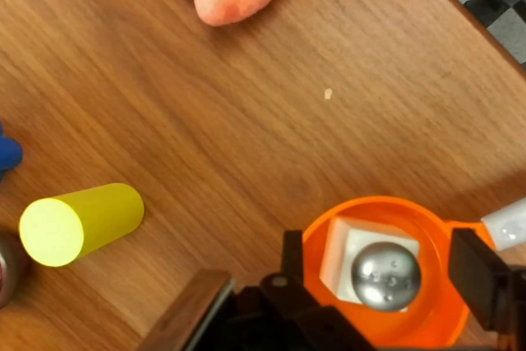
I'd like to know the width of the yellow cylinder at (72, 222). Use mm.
About 29 mm across.
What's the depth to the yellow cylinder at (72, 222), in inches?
I'd estimate 7.4 in.
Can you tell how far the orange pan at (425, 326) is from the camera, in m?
About 0.226 m from the camera.
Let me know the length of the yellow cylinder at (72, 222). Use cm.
Approximately 6.2 cm.
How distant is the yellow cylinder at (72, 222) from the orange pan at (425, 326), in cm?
Around 18.0 cm, point to point.
